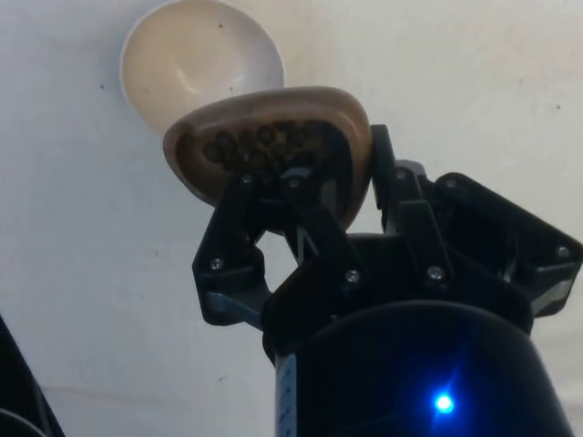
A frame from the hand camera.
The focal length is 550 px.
What's the depth to the spot at (59, 300), in m? Tell me briefly.
=> Maybe 0.616m.
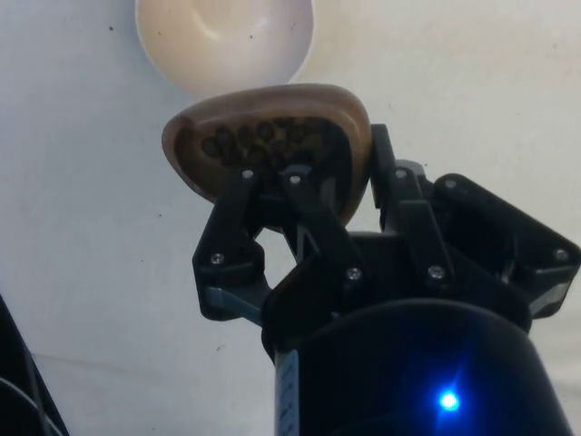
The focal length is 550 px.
What's the depth to the spot at (140, 197), in m? Tell me briefly.
=> Maybe 0.517m.
